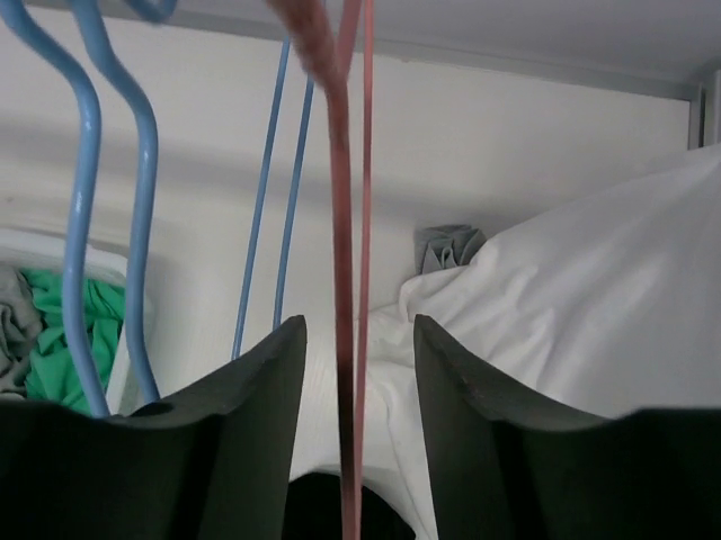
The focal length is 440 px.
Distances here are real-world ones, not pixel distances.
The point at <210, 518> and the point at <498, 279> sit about 387 mm from each other.
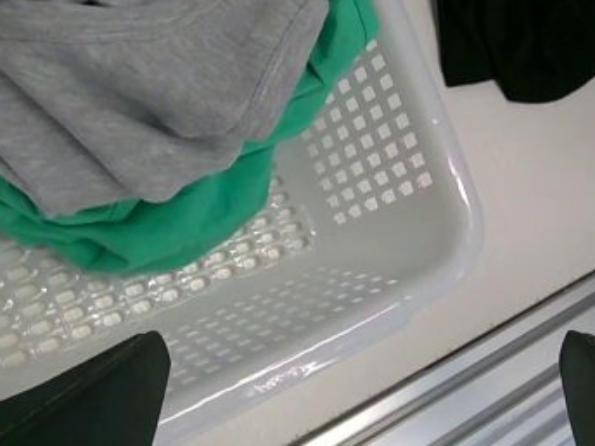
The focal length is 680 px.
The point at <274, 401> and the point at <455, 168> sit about 163 mm from each other.
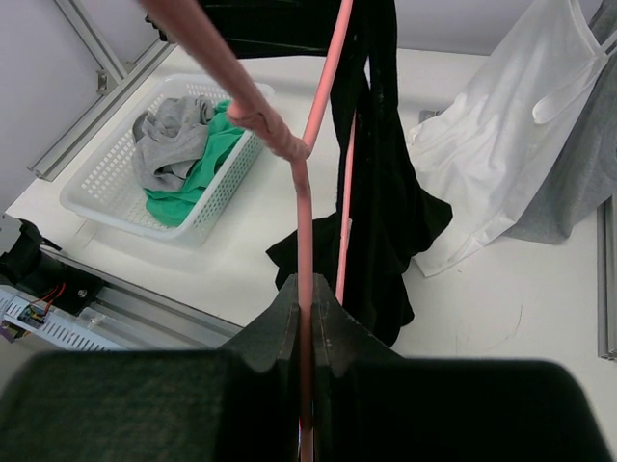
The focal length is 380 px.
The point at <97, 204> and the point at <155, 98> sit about 239 mm from each other.
